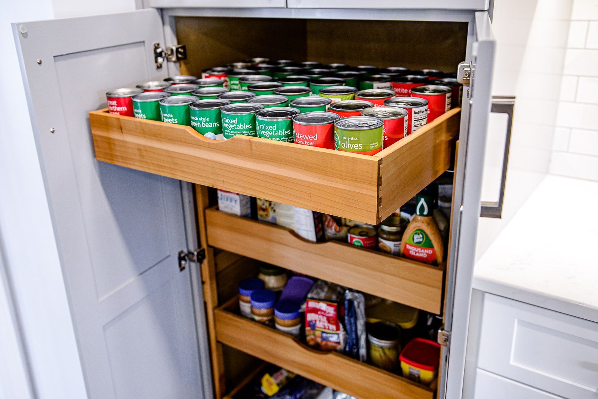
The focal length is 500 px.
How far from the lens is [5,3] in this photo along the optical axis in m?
1.05

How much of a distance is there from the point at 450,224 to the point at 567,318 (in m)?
0.33

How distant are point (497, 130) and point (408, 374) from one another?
65 centimetres

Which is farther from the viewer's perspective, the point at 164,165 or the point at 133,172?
the point at 133,172

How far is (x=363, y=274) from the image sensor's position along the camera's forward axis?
3.93 ft

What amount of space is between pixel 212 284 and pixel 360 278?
536mm

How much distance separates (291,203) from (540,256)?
1.92 feet

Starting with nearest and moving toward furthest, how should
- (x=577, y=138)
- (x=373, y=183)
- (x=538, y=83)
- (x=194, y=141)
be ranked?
(x=373, y=183), (x=194, y=141), (x=538, y=83), (x=577, y=138)

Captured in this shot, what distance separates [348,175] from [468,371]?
570mm

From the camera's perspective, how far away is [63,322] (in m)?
1.19

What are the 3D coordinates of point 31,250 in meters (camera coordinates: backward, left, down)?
(-1.18, 0.63, 0.12)

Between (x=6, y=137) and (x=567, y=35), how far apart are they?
4.85ft

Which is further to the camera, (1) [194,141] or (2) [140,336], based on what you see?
(2) [140,336]

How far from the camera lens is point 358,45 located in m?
1.57

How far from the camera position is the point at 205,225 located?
1.45 meters

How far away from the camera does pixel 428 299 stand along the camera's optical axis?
111 cm

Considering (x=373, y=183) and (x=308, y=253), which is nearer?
(x=373, y=183)

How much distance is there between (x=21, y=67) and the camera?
98 cm

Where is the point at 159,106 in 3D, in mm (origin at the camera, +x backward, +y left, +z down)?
(-1095, 305, -202)

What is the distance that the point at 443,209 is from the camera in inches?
49.3

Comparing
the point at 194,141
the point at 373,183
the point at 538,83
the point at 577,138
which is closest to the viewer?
the point at 373,183

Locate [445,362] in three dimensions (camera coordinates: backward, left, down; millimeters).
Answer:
(-1135, -330, 368)

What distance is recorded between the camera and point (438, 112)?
1.04 metres
